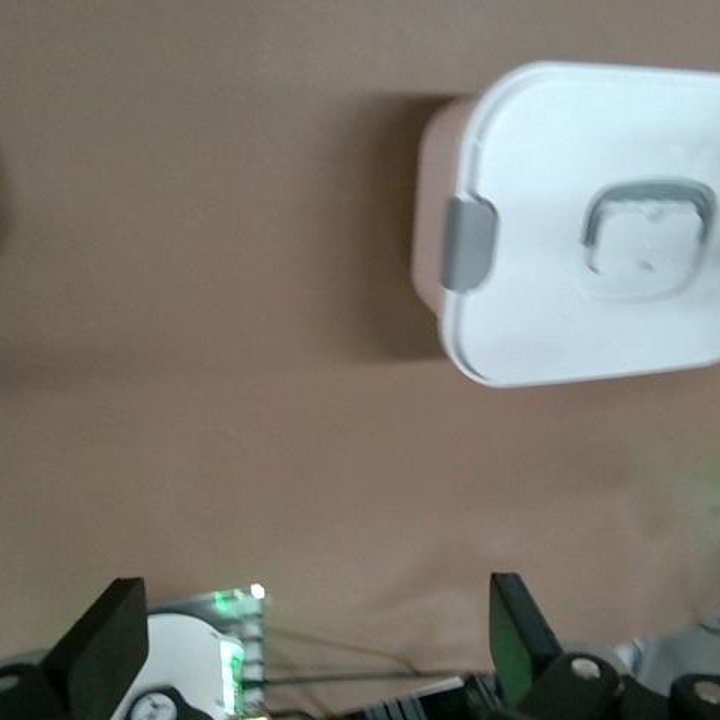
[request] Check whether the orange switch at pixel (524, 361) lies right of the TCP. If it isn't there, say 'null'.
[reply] null
